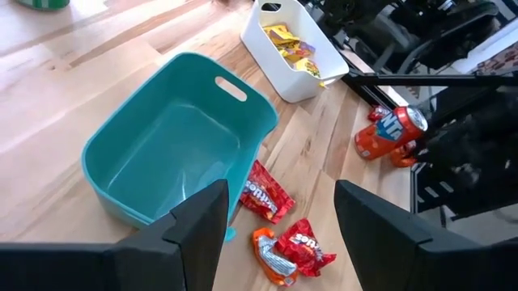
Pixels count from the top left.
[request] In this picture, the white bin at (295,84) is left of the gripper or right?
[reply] Right.
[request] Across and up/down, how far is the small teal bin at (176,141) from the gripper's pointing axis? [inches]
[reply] Left: 4.6 in, down: 2.0 in.
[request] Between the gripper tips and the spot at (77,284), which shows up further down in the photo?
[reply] The spot at (77,284).
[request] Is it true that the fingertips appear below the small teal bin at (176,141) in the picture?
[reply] Yes.
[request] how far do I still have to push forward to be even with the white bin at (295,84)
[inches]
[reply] About 14.5 in.
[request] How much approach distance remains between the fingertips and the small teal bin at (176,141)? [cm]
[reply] About 21.8 cm.
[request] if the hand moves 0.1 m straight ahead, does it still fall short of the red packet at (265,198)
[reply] Yes.
